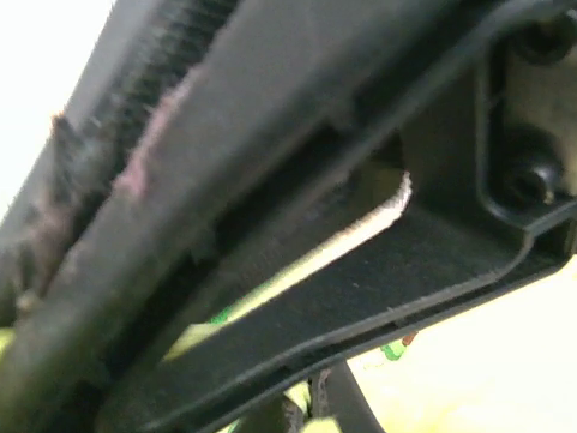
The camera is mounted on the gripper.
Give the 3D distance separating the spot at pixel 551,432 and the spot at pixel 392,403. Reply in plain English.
Approximately 13.6 cm.
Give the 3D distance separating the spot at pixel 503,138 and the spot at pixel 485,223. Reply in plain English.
Approximately 1.3 cm.
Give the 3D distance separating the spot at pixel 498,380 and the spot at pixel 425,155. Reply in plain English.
Approximately 46.3 cm.
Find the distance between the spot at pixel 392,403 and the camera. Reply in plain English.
44.4 cm.
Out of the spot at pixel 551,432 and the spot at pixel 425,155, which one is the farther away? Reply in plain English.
The spot at pixel 551,432 is the more distant one.
